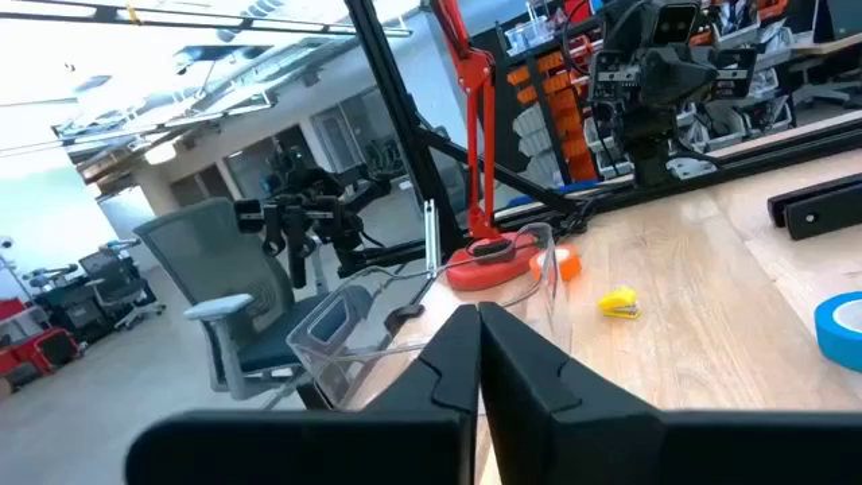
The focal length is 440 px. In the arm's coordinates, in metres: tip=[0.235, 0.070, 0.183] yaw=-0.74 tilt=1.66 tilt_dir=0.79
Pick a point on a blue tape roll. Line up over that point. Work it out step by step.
Blue tape roll: at (839, 341)
Where the gripper would land: below the picture
Gap right in the picture ≈ 0.203 m
Gap up in the picture ≈ 0.154 m
Picture right, in the arm's axes = (cos(yaw), sin(yaw)) = (cos(-0.74), sin(-0.74)) = (0.738, -0.674)
Picture up, in the arm's axes = (-sin(yaw), cos(yaw)) = (0.674, 0.738)
Move = gap right · picture right + gap up · picture up = 0.203 · (0.738, -0.674) + 0.154 · (0.674, 0.738) = (0.254, -0.023) m
Target = tip + move = (0.235, 0.070) + (0.254, -0.023) = (0.489, 0.047) m
Length of the move = √(0.254² + (-0.023)²) = 0.255 m
Lined up already (within 0.02 m)? 0.255 ≥ 0.02, so no
